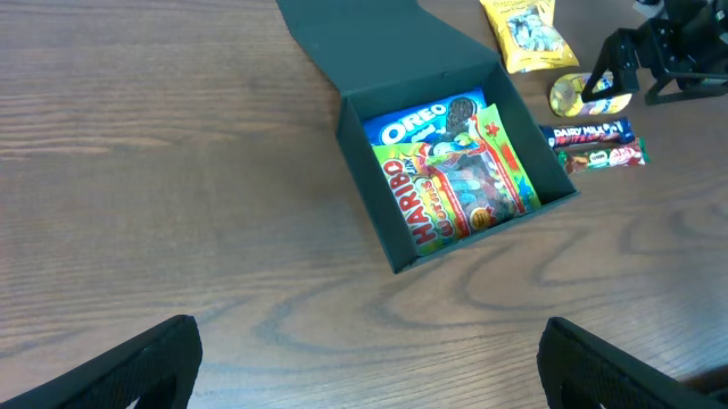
1. Tell me the distance from the viewpoint to pixel [347, 51].
47.8 centimetres
2. Tell me the distance from the viewpoint to pixel [51, 312].
33.6 centimetres
3. Tell me the distance from the viewpoint to pixel [613, 325].
42.6 centimetres
4. Tell me the distance from the viewpoint to pixel [613, 175].
49.9 centimetres
5. Tell me the distance from the viewpoint to pixel [436, 316].
39.5 centimetres
6. Tell me the distance from the viewpoint to pixel [700, 353].
43.3 centimetres
7. how far pixel [700, 353] from pixel [347, 51]
56.5 centimetres
